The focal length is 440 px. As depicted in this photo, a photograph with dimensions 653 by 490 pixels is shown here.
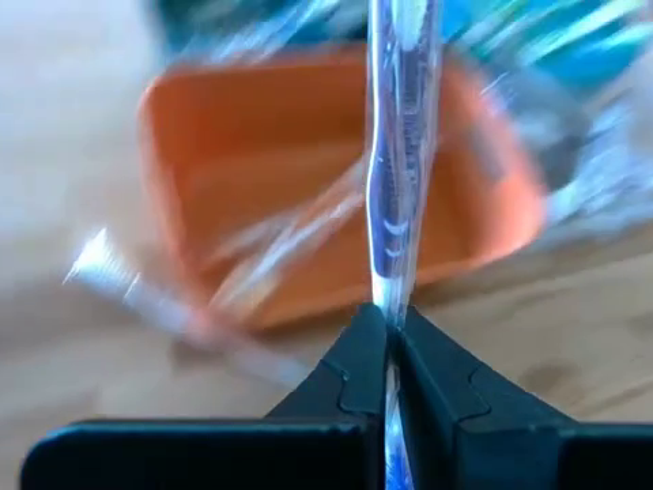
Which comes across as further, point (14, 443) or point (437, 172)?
point (437, 172)

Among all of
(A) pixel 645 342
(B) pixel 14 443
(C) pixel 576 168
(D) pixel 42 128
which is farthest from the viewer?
(C) pixel 576 168

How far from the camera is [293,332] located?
267 mm

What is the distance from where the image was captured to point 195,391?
24.3 centimetres

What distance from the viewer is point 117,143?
29.1 cm

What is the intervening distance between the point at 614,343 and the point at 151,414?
0.312 metres

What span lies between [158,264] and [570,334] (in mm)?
281

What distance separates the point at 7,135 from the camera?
278 mm

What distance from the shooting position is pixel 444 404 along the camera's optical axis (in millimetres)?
60

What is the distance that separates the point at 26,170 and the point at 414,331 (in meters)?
0.280

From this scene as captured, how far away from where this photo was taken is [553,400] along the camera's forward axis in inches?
11.17

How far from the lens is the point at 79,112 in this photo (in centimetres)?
29.4

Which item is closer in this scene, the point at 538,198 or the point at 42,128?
the point at 538,198

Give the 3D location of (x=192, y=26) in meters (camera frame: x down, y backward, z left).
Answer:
(-0.159, -0.323, 0.097)

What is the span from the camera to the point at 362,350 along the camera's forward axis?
0.076 meters

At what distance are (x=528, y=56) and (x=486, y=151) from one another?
12.6 cm

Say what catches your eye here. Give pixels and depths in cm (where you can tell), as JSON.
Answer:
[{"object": "clear shiny wrapper", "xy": [391, 177]}, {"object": "wrapped toothbrush", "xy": [389, 291], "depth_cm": 10.4}]

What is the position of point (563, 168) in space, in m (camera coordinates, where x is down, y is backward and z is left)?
(-0.062, -0.345, -0.190)
